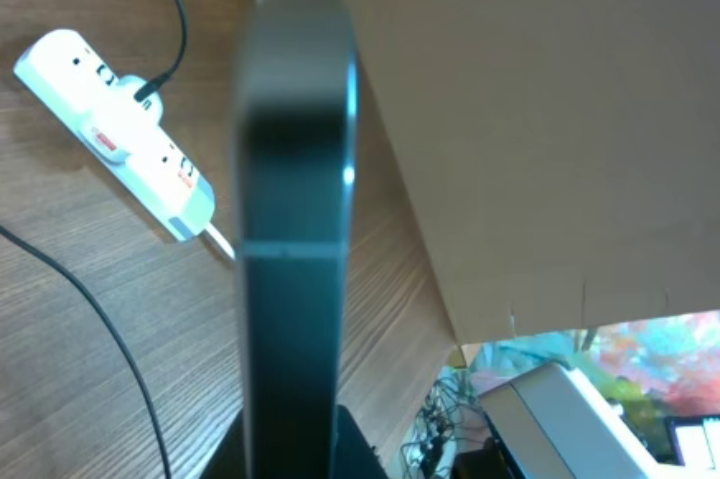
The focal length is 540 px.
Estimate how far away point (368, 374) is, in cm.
72.4
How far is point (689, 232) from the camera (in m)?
0.740
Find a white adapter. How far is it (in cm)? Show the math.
Pixel: (89, 96)
Edges: (41, 38), (211, 212)
Apparent size = √((211 - 41)² + (212 - 38)²) = 243 px
Actual size ≈ 20.3 cm
Distance = focal length × actual size / apparent size = 540 × 20.3 / 243 = 45.1 cm
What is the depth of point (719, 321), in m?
1.949
